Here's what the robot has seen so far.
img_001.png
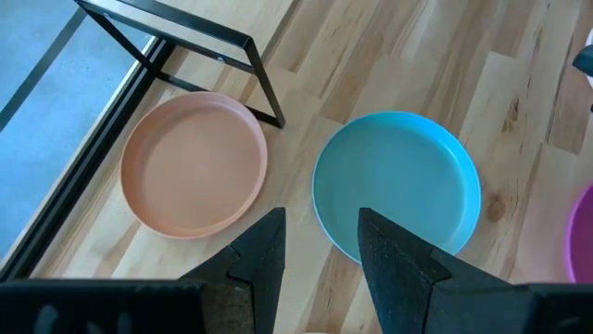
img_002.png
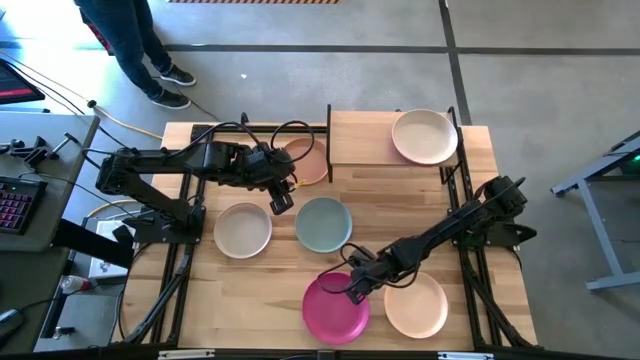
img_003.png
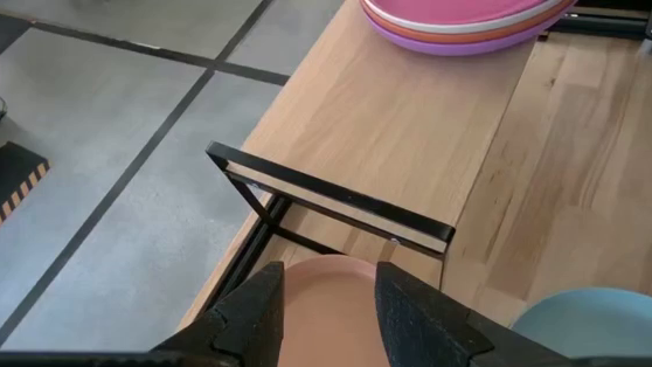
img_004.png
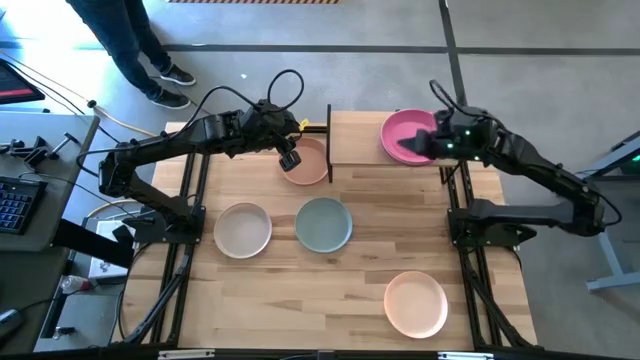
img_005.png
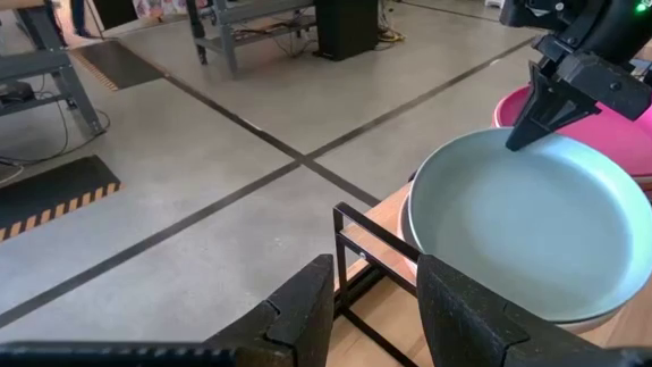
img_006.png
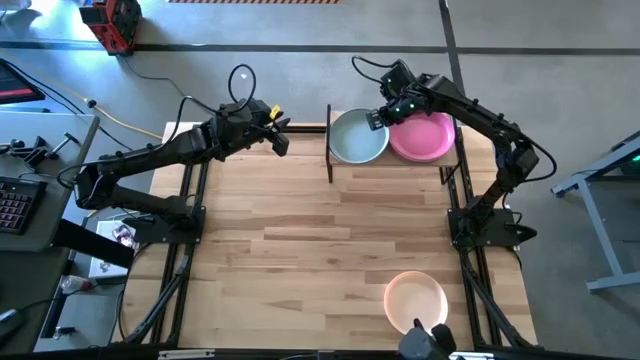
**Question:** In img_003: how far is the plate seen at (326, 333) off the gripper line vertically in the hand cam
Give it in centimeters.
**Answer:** down: 19.6 centimeters

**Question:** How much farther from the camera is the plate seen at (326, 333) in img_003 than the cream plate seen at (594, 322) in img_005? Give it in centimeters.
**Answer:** 14.9 centimeters

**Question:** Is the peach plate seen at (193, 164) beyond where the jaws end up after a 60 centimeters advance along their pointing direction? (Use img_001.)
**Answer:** no

